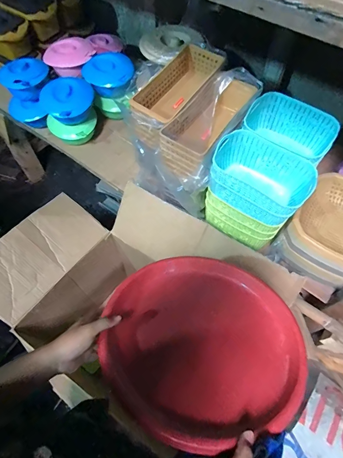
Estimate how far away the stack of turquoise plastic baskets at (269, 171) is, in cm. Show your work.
Edge pixels: (216, 147), (311, 194)
Physical span ≈ 27.7 cm
Span in the image = sqrt((311 - 216)^2 + (194 - 147)^2) = 106 px
Focal length ≈ 290 px
Distance from the camera = focal length * physical span / span in the image = 290 * 27.7 / 106 = 75.8 cm
